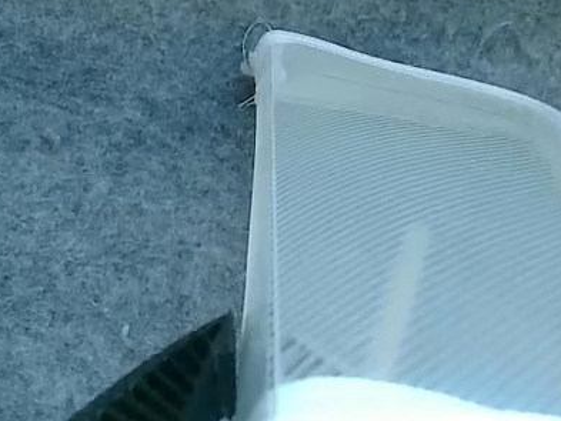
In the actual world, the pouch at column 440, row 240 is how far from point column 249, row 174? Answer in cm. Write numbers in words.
eight centimetres
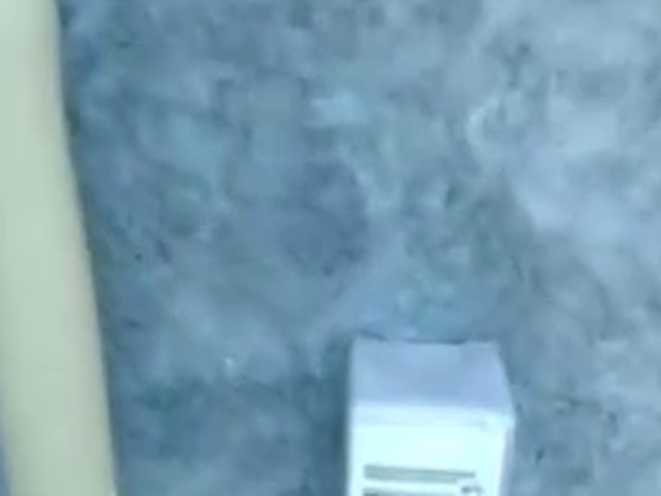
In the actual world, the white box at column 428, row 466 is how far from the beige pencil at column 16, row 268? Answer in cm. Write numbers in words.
four centimetres
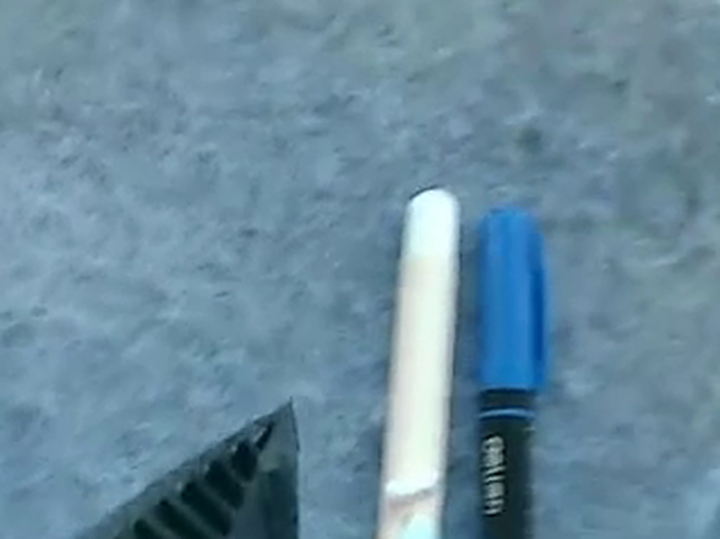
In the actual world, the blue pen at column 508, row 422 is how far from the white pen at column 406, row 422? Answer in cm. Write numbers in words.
two centimetres
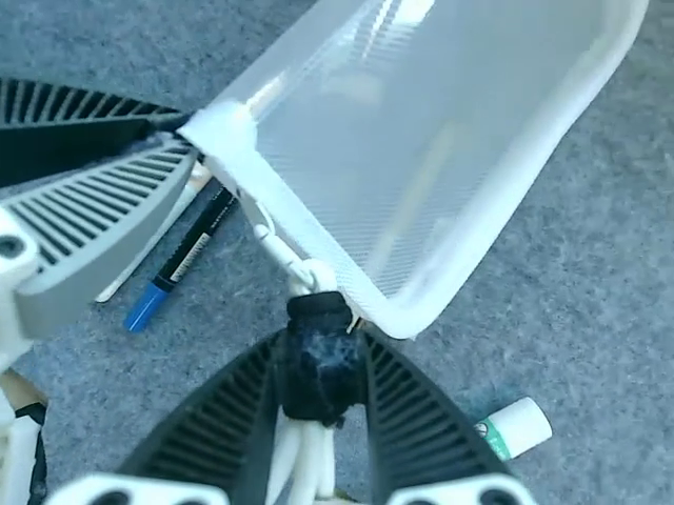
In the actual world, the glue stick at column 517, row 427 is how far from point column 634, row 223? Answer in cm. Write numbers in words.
twelve centimetres
